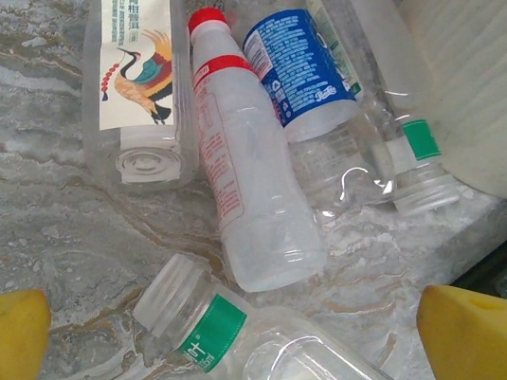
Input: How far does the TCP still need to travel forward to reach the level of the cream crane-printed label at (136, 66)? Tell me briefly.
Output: The cream crane-printed label at (136, 66) is 0.142 m ahead.
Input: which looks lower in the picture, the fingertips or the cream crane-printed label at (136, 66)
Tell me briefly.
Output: In the picture, the fingertips appear lower than the cream crane-printed label at (136, 66).
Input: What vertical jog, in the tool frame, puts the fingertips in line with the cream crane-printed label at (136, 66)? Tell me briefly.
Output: The gripper should go 0.034 m up.
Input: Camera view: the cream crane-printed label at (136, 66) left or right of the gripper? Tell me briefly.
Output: I'm going with left.
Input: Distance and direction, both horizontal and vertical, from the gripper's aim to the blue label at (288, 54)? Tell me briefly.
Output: Shift it 0.038 m right and 0.034 m up.
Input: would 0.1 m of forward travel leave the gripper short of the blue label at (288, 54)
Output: yes
